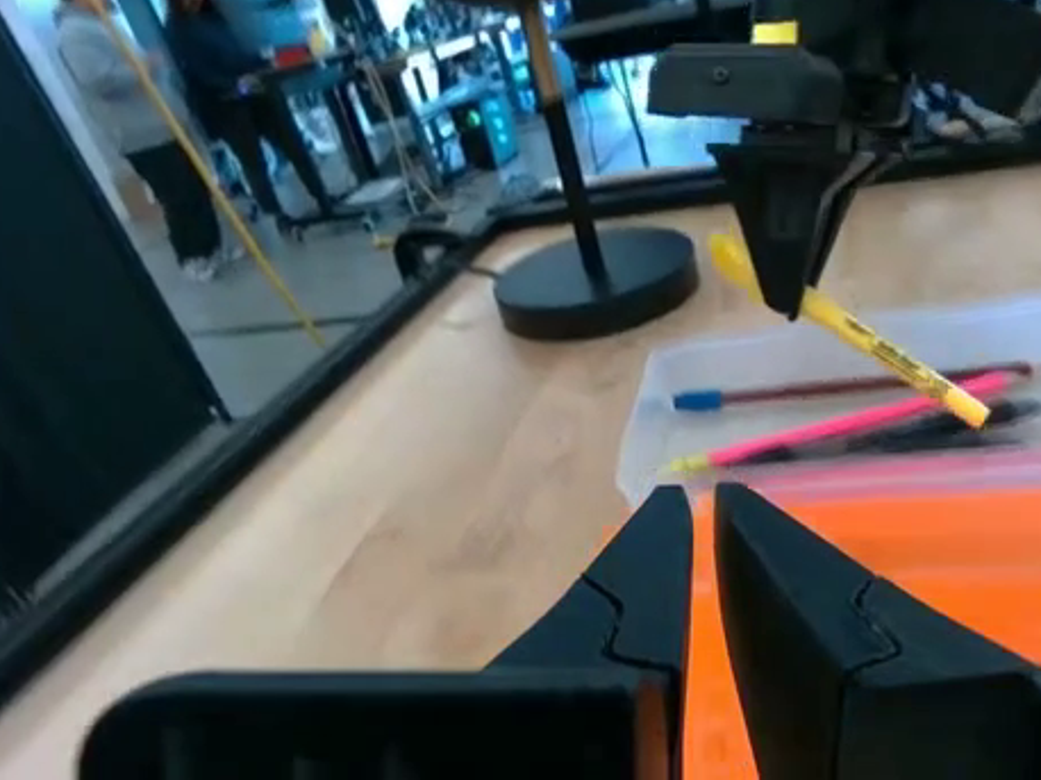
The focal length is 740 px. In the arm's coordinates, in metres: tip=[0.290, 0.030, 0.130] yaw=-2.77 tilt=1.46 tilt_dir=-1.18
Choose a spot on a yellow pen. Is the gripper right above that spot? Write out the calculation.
Yellow pen: pixel (871, 349)
Where the gripper would land: below the image
Gap right in the image ~ 0.080 m
Gap up in the image ~ 0.192 m
Image right, in the arm's axes = (cos(yaw), sin(yaw)) = (cos(-2.77), sin(-2.77)) = (-0.932, -0.363)
Image up, in the arm's axes = (-sin(yaw), cos(yaw)) = (0.363, -0.932)
Move = gap right * image right + gap up * image up = 0.080 * (-0.932, -0.363) + 0.192 * (0.363, -0.932) = (-0.005, -0.208) m
Target = tip + move = (0.290, 0.030) + (-0.005, -0.208) = (0.285, -0.178) m
Length of the move = sqrt((-0.005)**2 + (-0.208)**2) = 0.208 m
Lined up (within 0.02 m)? 0.208 >= 0.02, so no
